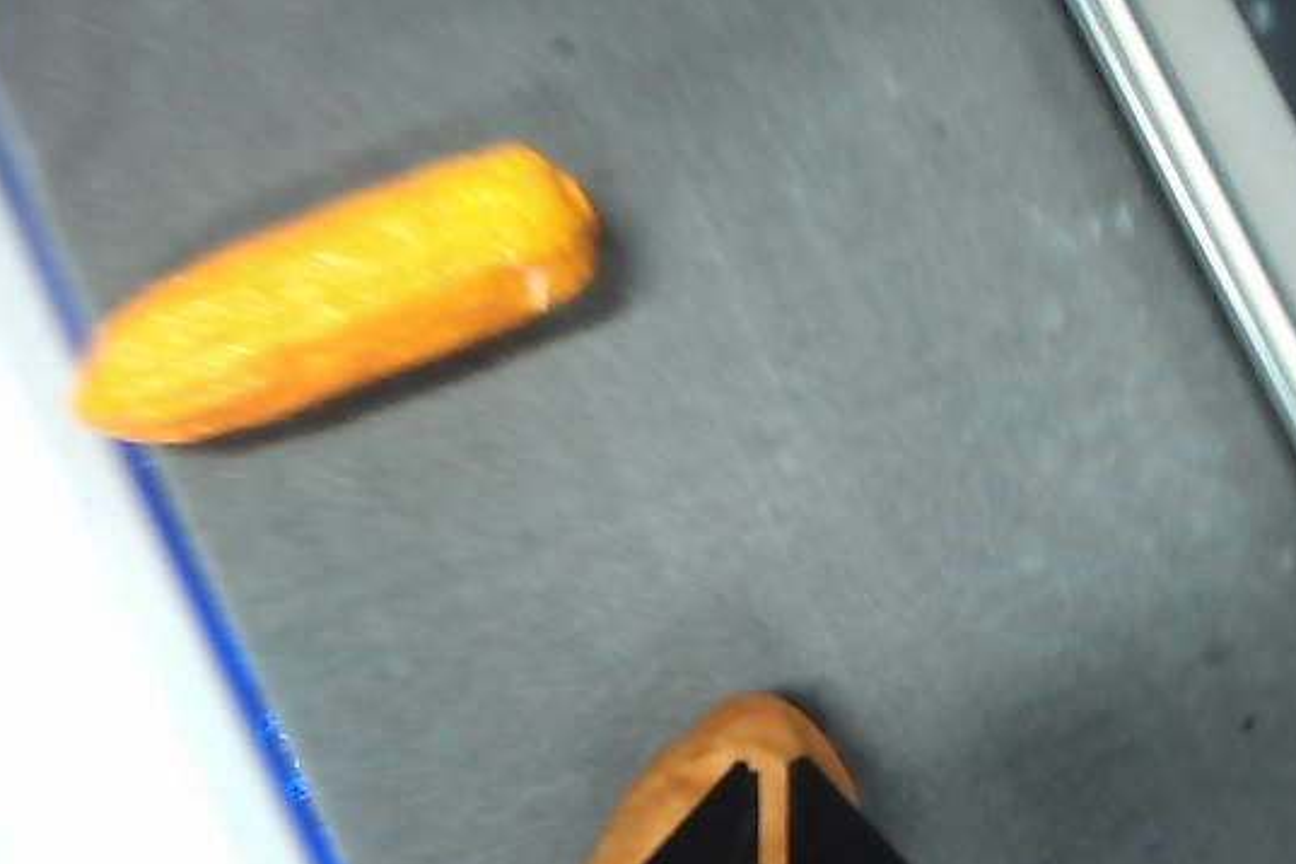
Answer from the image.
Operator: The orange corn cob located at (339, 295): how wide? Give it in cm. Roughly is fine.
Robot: 4 cm
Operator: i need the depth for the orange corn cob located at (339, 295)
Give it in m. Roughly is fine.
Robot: 0.27 m
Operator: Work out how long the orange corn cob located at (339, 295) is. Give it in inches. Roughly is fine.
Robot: 5 in
